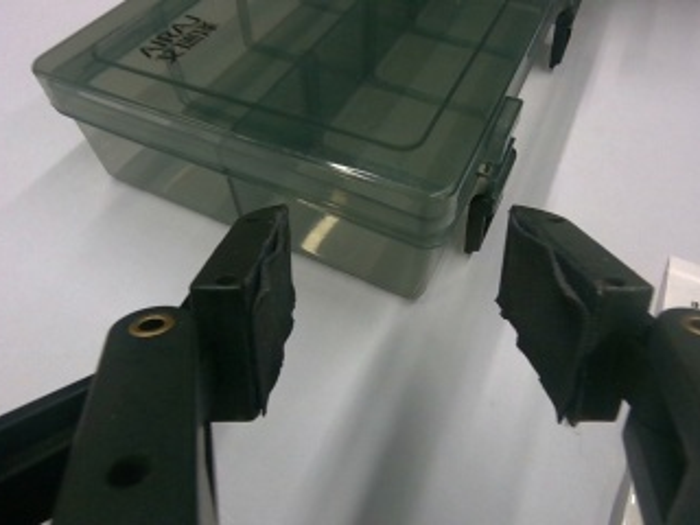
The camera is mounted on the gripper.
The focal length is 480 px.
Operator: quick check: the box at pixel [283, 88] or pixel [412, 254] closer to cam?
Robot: pixel [412, 254]
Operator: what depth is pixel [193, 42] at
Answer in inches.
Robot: 7.7
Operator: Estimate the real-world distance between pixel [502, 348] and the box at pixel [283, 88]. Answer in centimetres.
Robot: 10.7
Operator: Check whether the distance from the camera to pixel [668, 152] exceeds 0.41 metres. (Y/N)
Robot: N
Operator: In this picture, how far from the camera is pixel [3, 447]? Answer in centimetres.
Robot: 6.3
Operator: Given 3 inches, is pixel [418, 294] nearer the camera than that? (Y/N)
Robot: N
